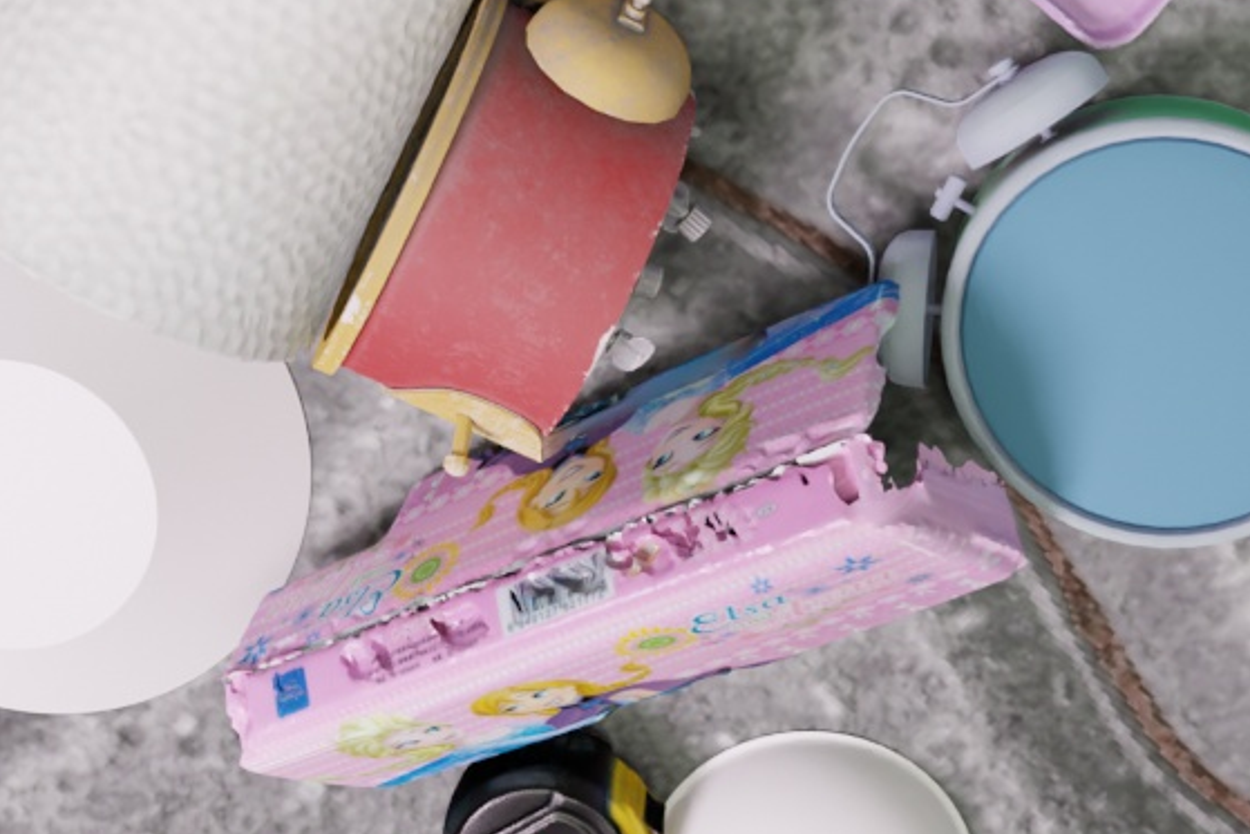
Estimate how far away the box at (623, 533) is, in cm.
59.6
